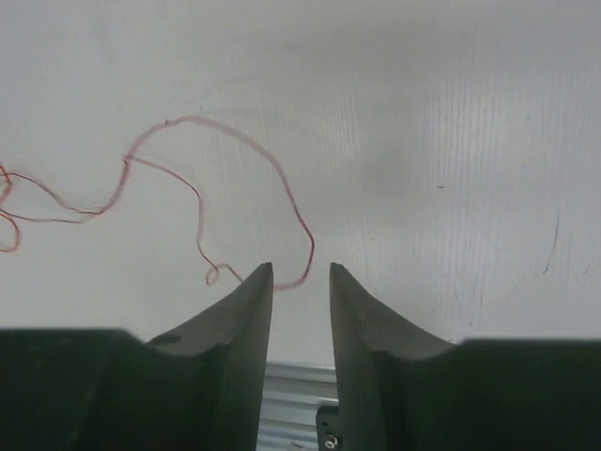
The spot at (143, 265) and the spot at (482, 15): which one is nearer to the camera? the spot at (482, 15)
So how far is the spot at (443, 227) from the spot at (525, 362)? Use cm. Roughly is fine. 31 cm
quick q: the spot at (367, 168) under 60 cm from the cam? yes
